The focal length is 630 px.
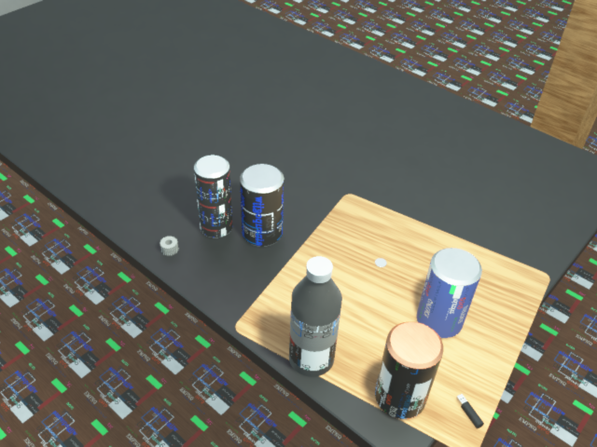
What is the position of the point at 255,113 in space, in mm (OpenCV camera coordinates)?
(-88, -224, 1275)

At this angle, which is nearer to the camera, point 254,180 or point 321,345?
point 321,345

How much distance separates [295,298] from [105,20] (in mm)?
1084

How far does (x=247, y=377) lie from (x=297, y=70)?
3.115 feet

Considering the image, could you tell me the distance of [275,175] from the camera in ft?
3.102

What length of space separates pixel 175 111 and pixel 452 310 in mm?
712

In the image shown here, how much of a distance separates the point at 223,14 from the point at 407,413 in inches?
45.26

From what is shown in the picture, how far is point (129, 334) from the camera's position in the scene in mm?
1978

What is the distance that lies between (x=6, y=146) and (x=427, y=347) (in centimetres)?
87.1

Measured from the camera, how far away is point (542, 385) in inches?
75.06

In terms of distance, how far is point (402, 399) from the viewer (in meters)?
0.762

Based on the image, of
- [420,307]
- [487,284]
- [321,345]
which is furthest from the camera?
[487,284]

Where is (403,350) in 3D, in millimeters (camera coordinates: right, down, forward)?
(120, 146, 727)

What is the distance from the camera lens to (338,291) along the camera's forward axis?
762 millimetres

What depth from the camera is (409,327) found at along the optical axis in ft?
2.464

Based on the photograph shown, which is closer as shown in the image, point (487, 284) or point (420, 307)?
point (420, 307)

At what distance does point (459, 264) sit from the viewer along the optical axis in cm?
82.8

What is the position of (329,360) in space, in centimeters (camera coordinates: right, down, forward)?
(4.1, 18.0, 82.8)

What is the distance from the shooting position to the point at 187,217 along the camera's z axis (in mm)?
1049

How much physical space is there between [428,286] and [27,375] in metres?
1.458

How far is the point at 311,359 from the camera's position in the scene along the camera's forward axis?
81.0 centimetres

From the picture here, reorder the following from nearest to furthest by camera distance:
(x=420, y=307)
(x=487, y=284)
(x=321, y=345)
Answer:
(x=321, y=345) < (x=420, y=307) < (x=487, y=284)
